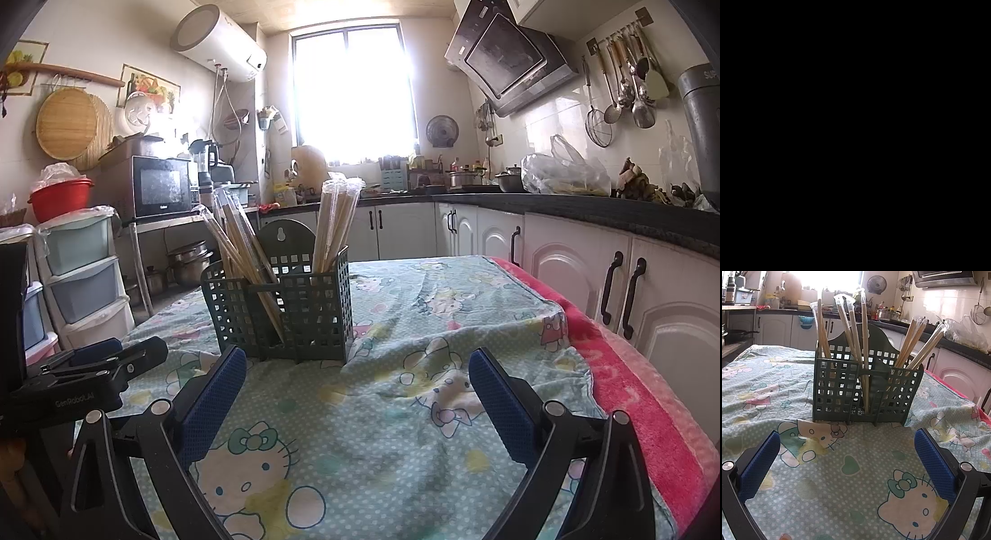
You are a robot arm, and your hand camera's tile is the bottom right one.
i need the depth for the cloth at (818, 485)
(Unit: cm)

The depth is 16.6cm.

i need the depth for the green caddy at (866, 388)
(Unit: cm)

The depth is 25.8cm.

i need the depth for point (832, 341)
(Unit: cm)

The depth is 27.4cm.

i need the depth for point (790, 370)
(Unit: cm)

The depth is 42.6cm.

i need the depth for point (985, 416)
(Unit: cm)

The depth is 40.2cm.

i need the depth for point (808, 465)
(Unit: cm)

The depth is 18.6cm.

